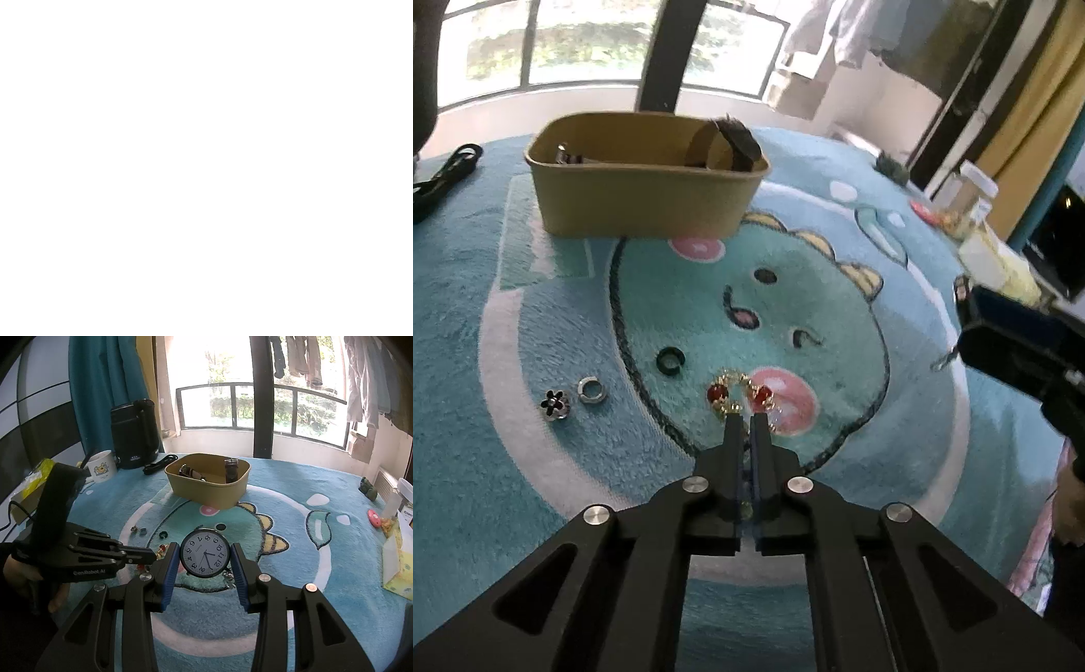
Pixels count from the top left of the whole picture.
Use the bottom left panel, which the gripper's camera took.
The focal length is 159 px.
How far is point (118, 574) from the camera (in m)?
0.19
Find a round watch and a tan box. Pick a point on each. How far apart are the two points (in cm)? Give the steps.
Round watch: at (204, 553), depth: about 11.6 cm
Tan box: at (209, 488), depth: about 25.7 cm
Gap in the image plane: about 6.5 cm
Depth gap = 25.7 - 11.6 = 14.1 cm
Total distance = sqrt(gap in the image plane^2 + depth gap^2) = sqrt(6.5^2 + 14.1^2) = 15.5 cm
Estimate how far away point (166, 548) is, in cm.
21.8
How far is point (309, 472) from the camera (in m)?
0.35
